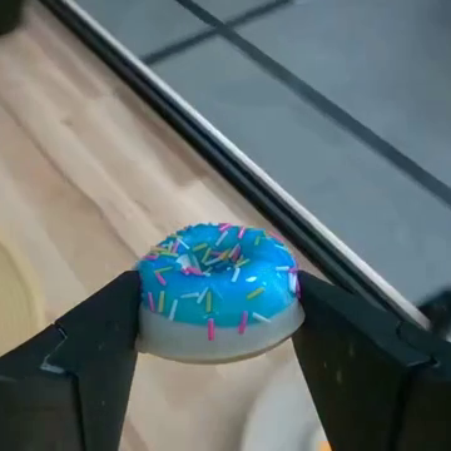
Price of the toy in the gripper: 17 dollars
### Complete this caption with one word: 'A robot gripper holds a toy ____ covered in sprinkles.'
Donut

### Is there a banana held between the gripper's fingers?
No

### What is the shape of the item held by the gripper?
Ring-shaped

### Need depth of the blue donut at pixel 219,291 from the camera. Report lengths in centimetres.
approx. 8.7 cm

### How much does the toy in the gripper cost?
17 dollars

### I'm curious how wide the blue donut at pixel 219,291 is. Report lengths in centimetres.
approx. 3.6 cm

